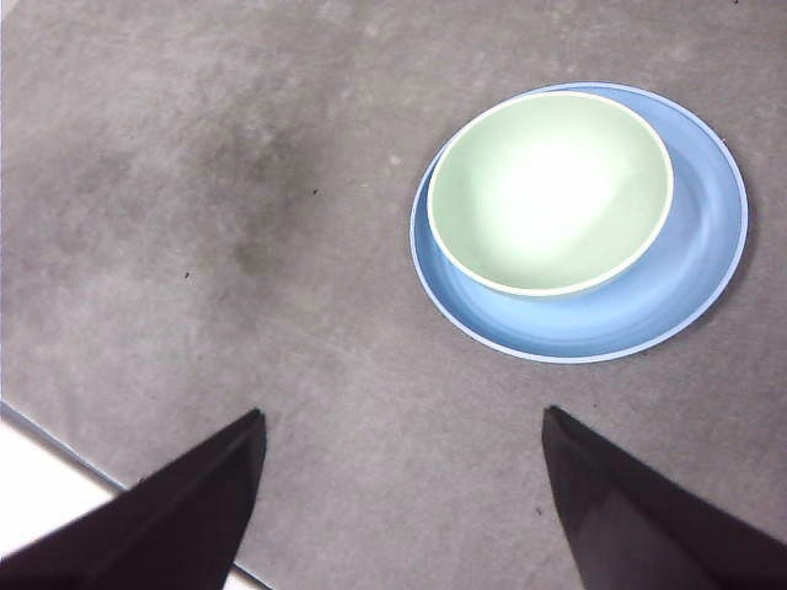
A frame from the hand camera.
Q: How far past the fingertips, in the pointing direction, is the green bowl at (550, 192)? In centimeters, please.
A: 28.0 centimeters.
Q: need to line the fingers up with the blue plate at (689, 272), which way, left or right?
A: Right.
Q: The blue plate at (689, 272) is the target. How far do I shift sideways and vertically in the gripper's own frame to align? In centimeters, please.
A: 17.0 centimeters to the right; 3.6 centimeters down.
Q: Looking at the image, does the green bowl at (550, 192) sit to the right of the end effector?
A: Yes.
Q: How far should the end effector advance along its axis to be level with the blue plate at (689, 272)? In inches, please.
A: 8.2 inches.
